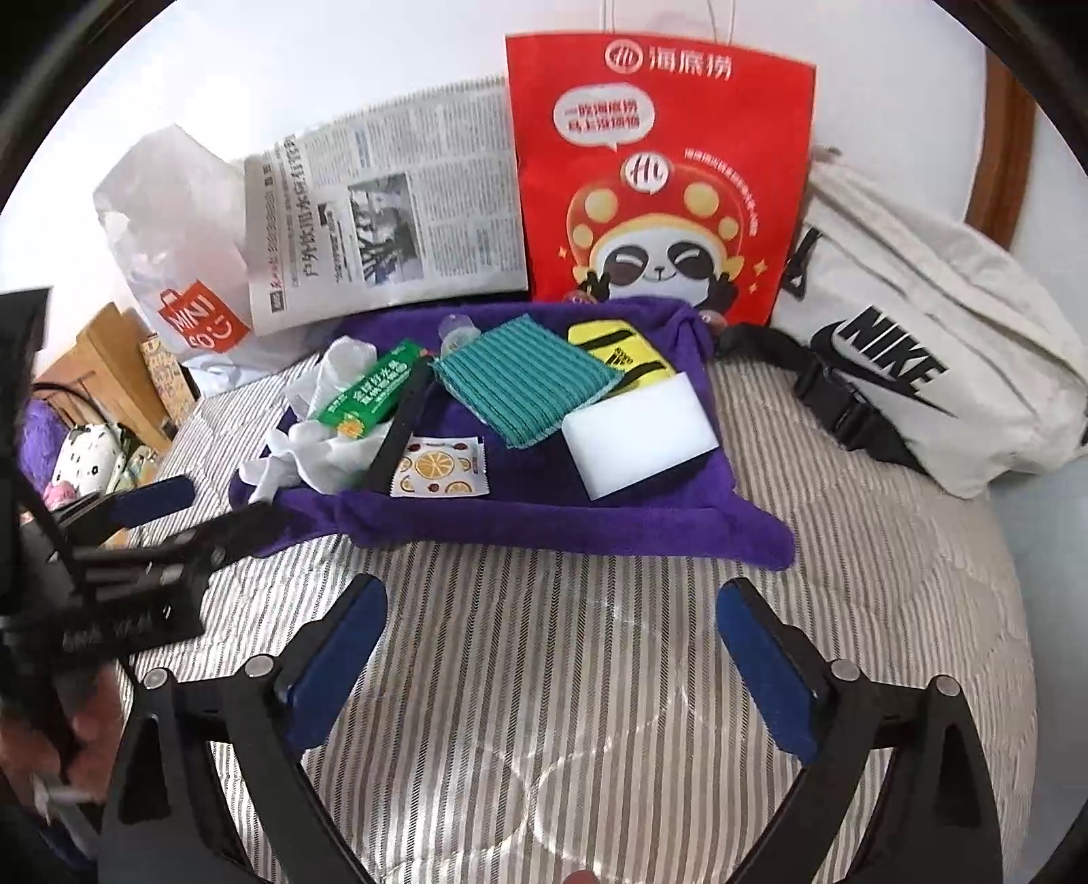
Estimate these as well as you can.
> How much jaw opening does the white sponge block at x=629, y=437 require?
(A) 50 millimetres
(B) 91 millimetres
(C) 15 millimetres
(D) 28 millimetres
A
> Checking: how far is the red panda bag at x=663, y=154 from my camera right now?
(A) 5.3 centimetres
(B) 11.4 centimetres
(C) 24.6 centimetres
C
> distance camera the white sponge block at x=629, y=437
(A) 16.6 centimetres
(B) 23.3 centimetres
B
